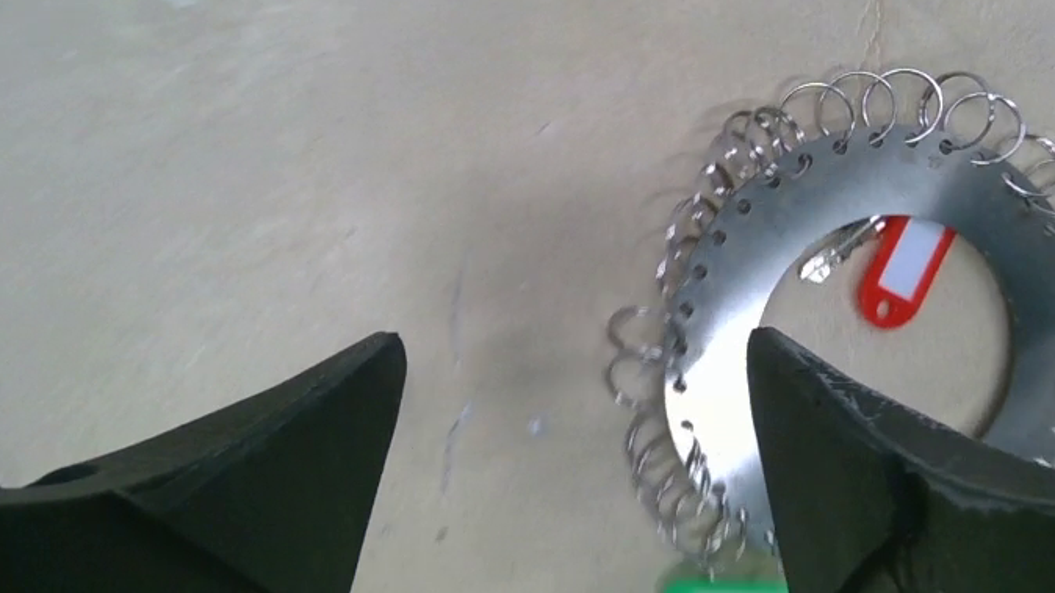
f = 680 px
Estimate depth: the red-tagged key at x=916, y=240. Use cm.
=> About 20.6 centimetres.
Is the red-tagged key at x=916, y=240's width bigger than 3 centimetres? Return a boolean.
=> False
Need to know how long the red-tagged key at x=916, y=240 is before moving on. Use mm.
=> About 35 millimetres.
